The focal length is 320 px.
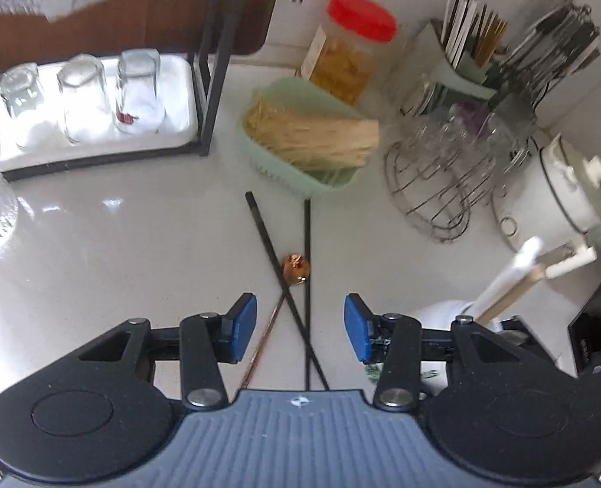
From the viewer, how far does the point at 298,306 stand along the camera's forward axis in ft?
1.09

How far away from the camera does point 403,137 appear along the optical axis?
49.6 centimetres

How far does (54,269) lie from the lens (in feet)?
0.82

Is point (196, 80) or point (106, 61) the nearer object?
point (106, 61)

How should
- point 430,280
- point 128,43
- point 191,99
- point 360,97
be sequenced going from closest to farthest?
point 128,43, point 191,99, point 430,280, point 360,97

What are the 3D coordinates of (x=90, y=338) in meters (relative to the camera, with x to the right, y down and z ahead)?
(-0.192, 0.089, 0.244)

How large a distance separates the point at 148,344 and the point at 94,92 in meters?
0.33

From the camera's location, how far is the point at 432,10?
38.7 cm

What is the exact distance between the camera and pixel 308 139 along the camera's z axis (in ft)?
1.11

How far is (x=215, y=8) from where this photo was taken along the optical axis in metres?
0.25

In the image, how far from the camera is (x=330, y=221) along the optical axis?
0.39m

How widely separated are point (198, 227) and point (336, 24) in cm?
29.2

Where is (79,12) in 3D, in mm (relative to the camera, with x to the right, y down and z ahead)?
(-221, -225, 201)

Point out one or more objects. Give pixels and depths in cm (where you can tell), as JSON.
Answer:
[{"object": "red-lidded jar", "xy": [350, 57], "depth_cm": 36.5}, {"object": "copper spoon", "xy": [295, 268], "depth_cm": 33.0}, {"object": "chopstick caddy", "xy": [462, 66]}, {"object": "wire glass rack", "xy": [445, 170]}, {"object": "white cooker", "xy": [566, 187], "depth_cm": 37.3}]

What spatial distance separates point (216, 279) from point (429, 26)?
0.48m

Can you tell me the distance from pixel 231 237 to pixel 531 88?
661 mm

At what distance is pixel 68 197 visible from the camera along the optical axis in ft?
0.91

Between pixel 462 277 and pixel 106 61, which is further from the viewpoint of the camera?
pixel 462 277
